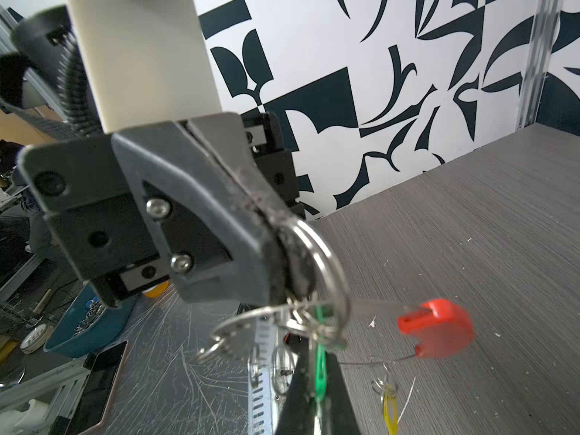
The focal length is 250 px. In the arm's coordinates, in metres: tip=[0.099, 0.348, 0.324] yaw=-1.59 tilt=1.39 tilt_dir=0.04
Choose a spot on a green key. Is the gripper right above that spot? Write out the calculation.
Green key: at (321, 369)
Spot straight below the gripper: below the picture
Gap right in the picture ~ 0.007 m
Gap up in the picture ~ -0.007 m, ignoring height (the point only appears above the landing spot because of the viewpoint)
Picture right, in the arm's axes = (cos(yaw), sin(yaw)) = (cos(-1.59), sin(-1.59)) = (-0.019, -1.000)
Picture up, in the arm's axes = (-sin(yaw), cos(yaw)) = (1.000, -0.019)
Move = gap right * picture right + gap up * picture up = 0.007 * (-0.019, -1.000) + (-0.007) * (1.000, -0.019) = (-0.007, -0.007) m
Target = tip + move = (0.099, 0.348) + (-0.007, -0.007) = (0.092, 0.341) m
Distance to move = sqrt((-0.007)**2 + (-0.007)**2) = 0.010 m
Lined up (within 0.02 m)? 0.010 < 0.02, so yes
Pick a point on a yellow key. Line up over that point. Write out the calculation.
Yellow key: at (389, 408)
Spot straight below the gripper: below the picture
Gap right in the picture ~ 0.004 m
Gap up in the picture ~ 0.077 m
Picture right, in the arm's axes = (cos(yaw), sin(yaw)) = (cos(-1.59), sin(-1.59)) = (-0.019, -1.000)
Picture up, in the arm's axes = (-sin(yaw), cos(yaw)) = (1.000, -0.019)
Move = gap right * picture right + gap up * picture up = 0.004 * (-0.019, -1.000) + 0.077 * (1.000, -0.019) = (0.077, -0.005) m
Target = tip + move = (0.099, 0.348) + (0.077, -0.005) = (0.176, 0.343) m
Distance to move = sqrt(0.077**2 + (-0.005)**2) = 0.077 m
Lined up already (within 0.02 m)? 0.077 >= 0.02, so no
